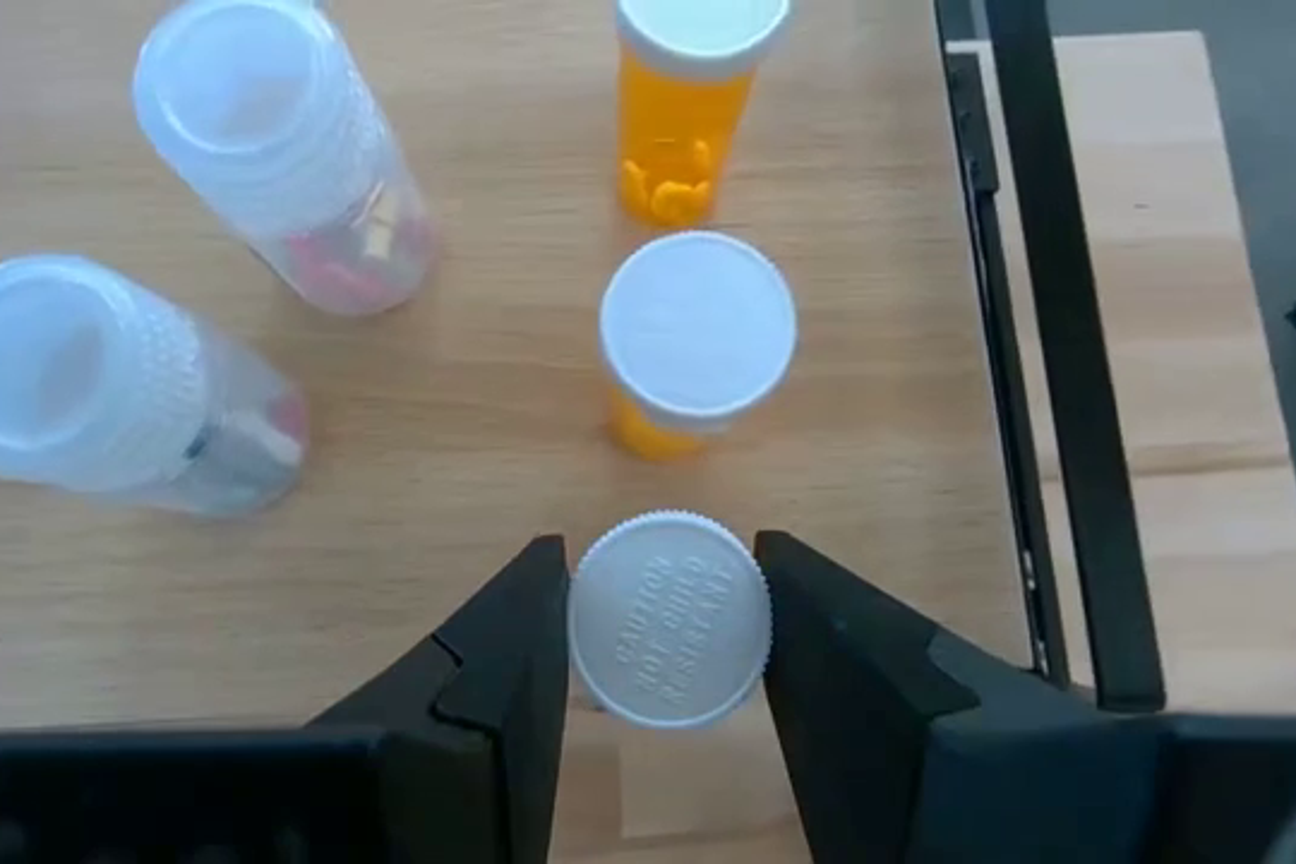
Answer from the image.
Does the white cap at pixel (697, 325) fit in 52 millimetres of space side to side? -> Yes.
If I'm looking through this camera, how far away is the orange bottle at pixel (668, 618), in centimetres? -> 9.3 centimetres.
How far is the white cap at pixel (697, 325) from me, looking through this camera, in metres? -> 0.103 metres.
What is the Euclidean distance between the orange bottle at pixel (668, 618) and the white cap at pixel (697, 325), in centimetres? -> 3.8 centimetres.
